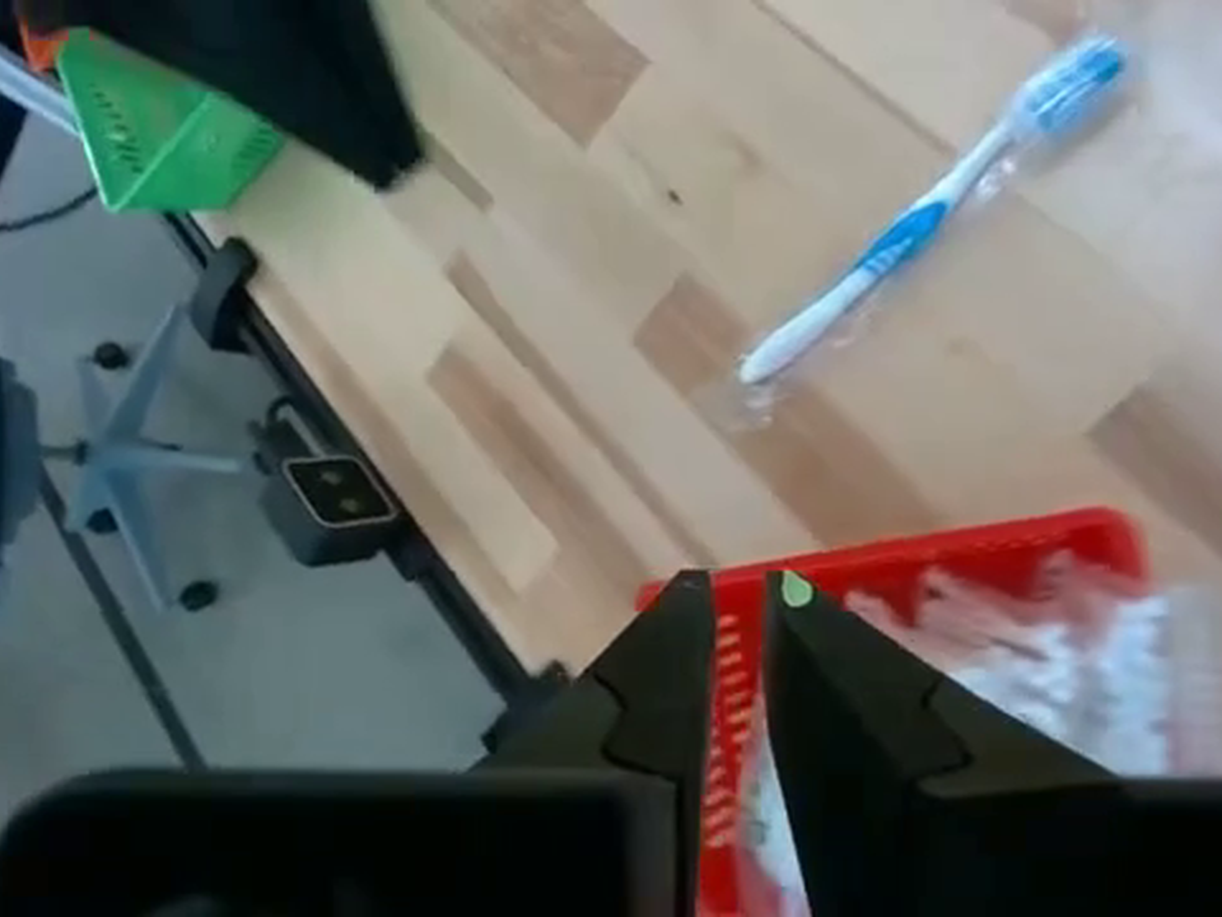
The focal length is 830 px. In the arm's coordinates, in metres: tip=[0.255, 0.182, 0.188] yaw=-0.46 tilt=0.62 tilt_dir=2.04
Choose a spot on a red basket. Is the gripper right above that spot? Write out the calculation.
Red basket: pixel (991, 556)
Where the gripper would land: (959, 525)
Offset right in the picture ~ 0.010 m
Offset up in the picture ~ -0.009 m
Picture right, in the arm's axes = (cos(yaw), sin(yaw)) = (cos(-0.46), sin(-0.46)) = (0.896, -0.444)
Picture up, in the arm's axes = (-sin(yaw), cos(yaw)) = (0.444, 0.896)
Move = offset right * picture right + offset up * picture up = 0.010 * (0.896, -0.444) + (-0.009) * (0.444, 0.896) = (0.005, -0.013) m
Goal = tip + move = (0.255, 0.182) + (0.005, -0.013) = (0.260, 0.169) m
Length of the move = sqrt(0.005**2 + (-0.013)**2) = 0.014 m
Lined up (within 0.02 m)? 0.014 < 0.02, so yes
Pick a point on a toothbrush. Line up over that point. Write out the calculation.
Toothbrush: pixel (1062, 92)
Where the gripper would land: (959, 525)
Offset right in the picture ~ 0.026 m
Offset up in the picture ~ 0.138 m
Picture right, in the arm's axes = (cos(yaw), sin(yaw)) = (cos(-0.46), sin(-0.46)) = (0.896, -0.444)
Picture up, in the arm's axes = (-sin(yaw), cos(yaw)) = (0.444, 0.896)
Move = offset right * picture right + offset up * picture up = 0.026 * (0.896, -0.444) + 0.138 * (0.444, 0.896) = (0.085, 0.112) m
Goal = tip + move = (0.255, 0.182) + (0.085, 0.112) = (0.340, 0.294) m
Length of the move = sqrt(0.085**2 + 0.112**2) = 0.141 m
Already lined up (within 0.02 m)? 0.141 >= 0.02, so no
